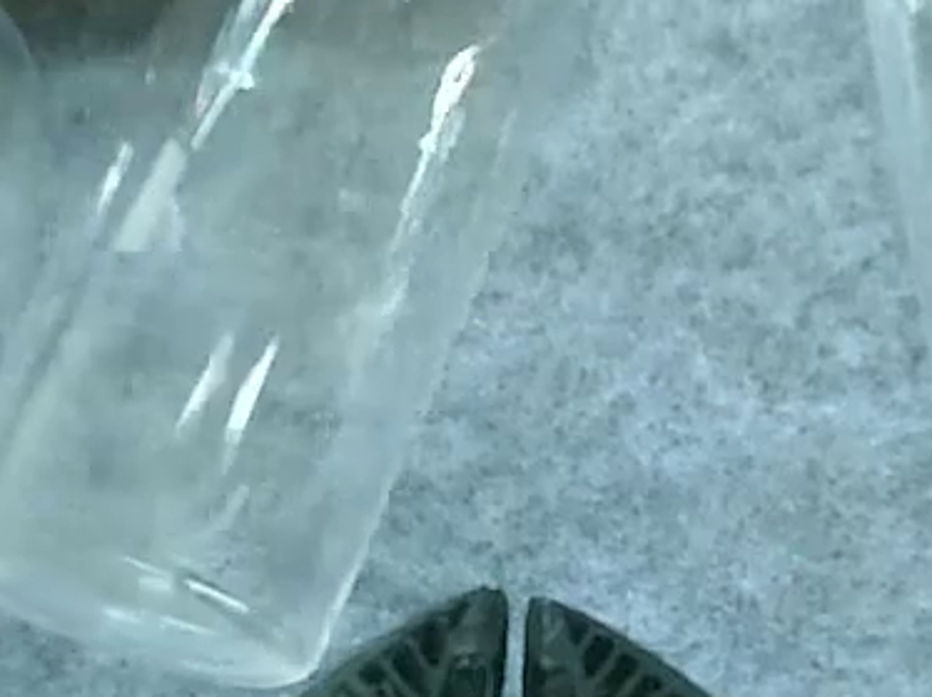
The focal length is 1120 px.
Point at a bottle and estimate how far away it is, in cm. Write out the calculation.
Position in the image: (165, 491)
Edge pixels: (121, 149), (466, 306)
Span in the image = sqrt((466 - 121)^2 + (306 - 149)^2) = 379 px
True span ≈ 5.1 cm
Distance = focal length * true span / span in the image = 1120 * 5.1 / 379 = 15.1 cm
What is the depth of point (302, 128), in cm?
14.6
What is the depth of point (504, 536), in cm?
13.7
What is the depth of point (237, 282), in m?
0.144
